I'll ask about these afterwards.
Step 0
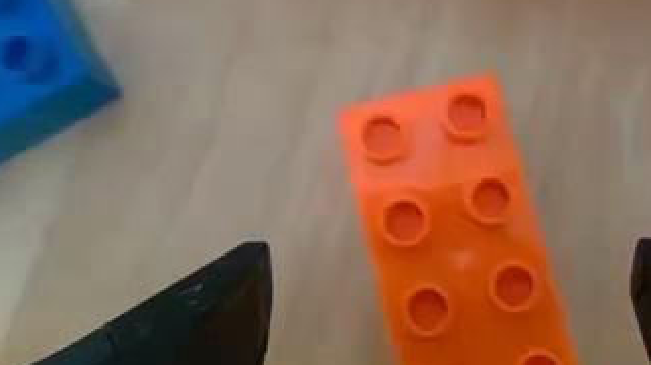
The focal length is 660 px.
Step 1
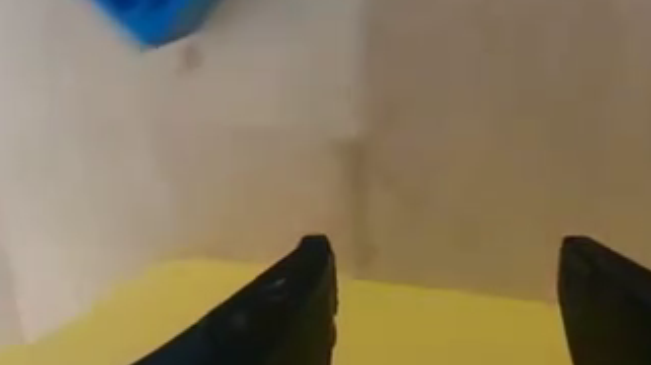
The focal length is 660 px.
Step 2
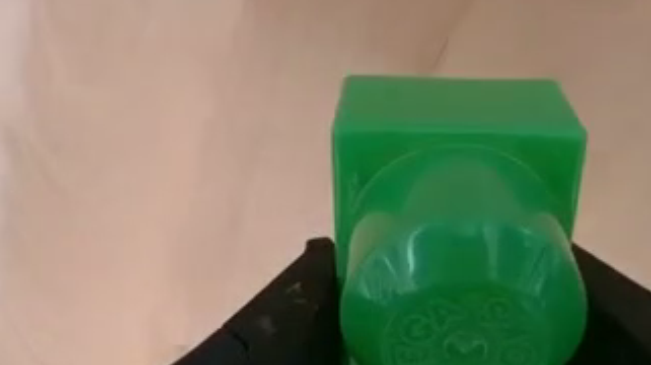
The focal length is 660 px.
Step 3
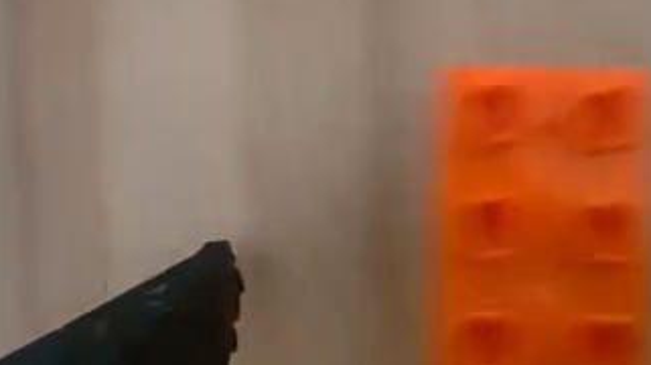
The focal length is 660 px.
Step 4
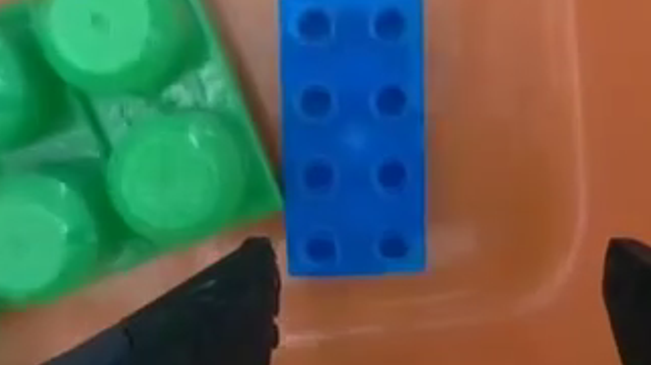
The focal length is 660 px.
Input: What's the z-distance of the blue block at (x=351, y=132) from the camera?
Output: 12.8 cm
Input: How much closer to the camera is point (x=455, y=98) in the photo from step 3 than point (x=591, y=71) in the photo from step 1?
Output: 2.4 cm
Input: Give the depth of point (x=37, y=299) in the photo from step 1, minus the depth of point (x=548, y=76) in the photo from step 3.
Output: 8.3 cm
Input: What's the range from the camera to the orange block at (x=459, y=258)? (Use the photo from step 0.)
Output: 11.6 cm
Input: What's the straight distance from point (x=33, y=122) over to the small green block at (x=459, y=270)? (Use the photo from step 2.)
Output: 13.7 cm
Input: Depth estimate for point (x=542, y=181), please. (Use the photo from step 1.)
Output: 12.9 cm
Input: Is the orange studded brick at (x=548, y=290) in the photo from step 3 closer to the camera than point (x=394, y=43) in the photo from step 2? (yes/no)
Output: yes
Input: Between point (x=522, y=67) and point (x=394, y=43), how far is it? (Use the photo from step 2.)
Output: 2.9 cm
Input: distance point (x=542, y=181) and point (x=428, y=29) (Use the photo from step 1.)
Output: 3.8 cm
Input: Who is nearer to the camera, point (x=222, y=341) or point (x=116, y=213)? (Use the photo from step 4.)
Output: point (x=222, y=341)
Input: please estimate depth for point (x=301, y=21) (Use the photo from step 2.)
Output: 14.7 cm
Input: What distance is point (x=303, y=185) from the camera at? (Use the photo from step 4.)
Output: 13.0 cm
